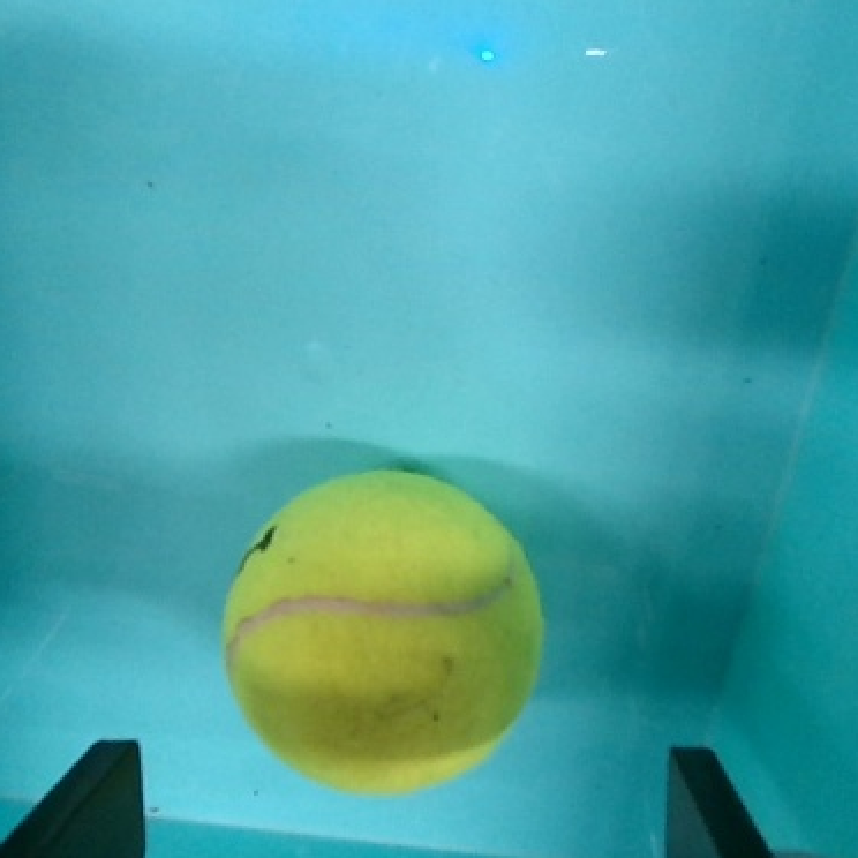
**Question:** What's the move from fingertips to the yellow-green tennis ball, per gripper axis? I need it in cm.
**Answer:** 0.6 cm to the left, then 2.7 cm up, then 0.9 cm forward

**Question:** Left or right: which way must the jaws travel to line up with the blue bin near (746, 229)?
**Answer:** Right

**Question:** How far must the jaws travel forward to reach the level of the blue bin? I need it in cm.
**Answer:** 2.7 cm

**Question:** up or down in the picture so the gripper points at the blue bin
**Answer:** Up

